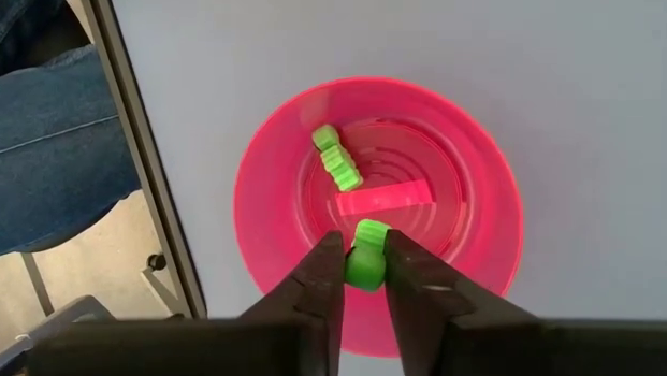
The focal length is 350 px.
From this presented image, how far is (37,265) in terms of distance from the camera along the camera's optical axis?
4.785ft

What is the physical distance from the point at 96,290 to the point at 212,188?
60.23 inches

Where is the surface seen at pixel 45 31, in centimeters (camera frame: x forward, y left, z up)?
(48.9, 40.9, 22.2)

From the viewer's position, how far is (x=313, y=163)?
181 mm

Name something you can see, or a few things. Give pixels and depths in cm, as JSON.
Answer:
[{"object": "pink bowl", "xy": [484, 211], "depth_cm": 15.6}, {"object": "green trinket", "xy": [365, 263], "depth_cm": 9.9}]

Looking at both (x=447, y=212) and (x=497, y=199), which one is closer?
(x=497, y=199)

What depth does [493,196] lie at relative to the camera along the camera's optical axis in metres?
0.15

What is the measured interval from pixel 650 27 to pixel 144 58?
24.7cm

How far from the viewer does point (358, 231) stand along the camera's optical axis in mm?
108

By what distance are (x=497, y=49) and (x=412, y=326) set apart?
128 millimetres

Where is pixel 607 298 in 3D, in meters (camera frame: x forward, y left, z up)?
(0.159, -0.126, -0.051)

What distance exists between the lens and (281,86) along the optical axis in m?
0.18

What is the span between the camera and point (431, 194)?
6.68 inches

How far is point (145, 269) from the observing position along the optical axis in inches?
49.24

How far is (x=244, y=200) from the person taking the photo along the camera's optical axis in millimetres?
160

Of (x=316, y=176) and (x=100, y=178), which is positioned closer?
(x=316, y=176)

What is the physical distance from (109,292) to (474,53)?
161.7 cm

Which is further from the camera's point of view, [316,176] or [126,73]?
[126,73]
